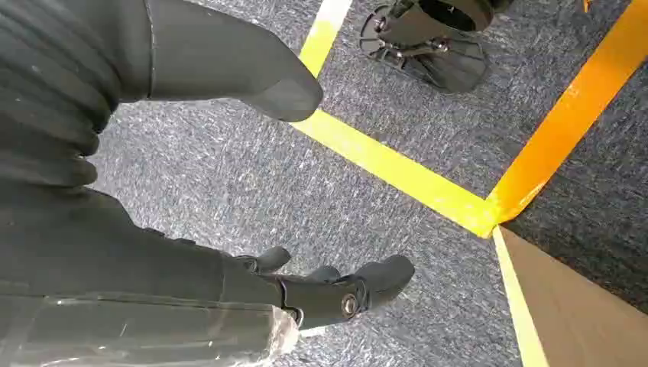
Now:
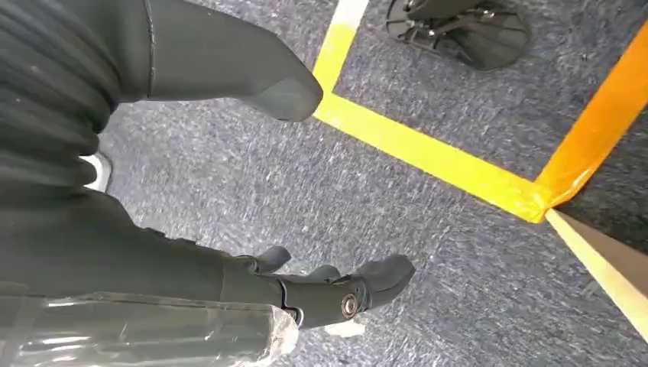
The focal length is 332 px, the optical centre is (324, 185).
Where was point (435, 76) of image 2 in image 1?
[403, 94]
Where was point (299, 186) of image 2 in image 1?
[269, 190]
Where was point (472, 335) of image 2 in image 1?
[423, 339]
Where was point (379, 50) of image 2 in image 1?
[352, 64]
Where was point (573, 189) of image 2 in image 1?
[518, 208]
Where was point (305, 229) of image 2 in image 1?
[273, 231]
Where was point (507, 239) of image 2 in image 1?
[459, 251]
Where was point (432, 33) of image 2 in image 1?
[400, 55]
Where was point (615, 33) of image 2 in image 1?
[560, 70]
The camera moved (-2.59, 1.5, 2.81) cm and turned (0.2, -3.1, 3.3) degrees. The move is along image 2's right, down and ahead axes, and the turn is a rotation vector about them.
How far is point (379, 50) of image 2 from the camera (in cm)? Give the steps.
In image 1: (352, 64)
Lens distortion: small
With the camera's turn undone = (352, 64) rotated by (-0.2, 3.1, -3.3) degrees = (363, 63)
Shift in x = 363 − 379 = -16 px
Pixels from centre = 363 − 324 = 39 px
Depth = (focal length × move right − pixels from centre × move ahead) ÷ shift = (332 × (-2.59) − 39 × 2.81) ÷ (-16) = (-859.88 − 109.59) ÷ (-16) = -969.47 ÷ (-16) = 60.6 cm
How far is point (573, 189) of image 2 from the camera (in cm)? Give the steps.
In image 1: (518, 208)
Lens distortion: small
With the camera's turn undone = (518, 208) rotated by (-0.2, 3.1, -3.3) degrees = (544, 198)
Shift in x = 544 − 573 = -29 px
Pixels from centre = 544 − 324 = 220 px
Depth = (focal length × move right − pixels from centre × move ahead) ÷ shift = (332 × (-2.59) − 220 × 2.81) ÷ (-29) = (-859.88 − 618.2) ÷ (-29) = -1478.08 ÷ (-29) = 51.0 cm
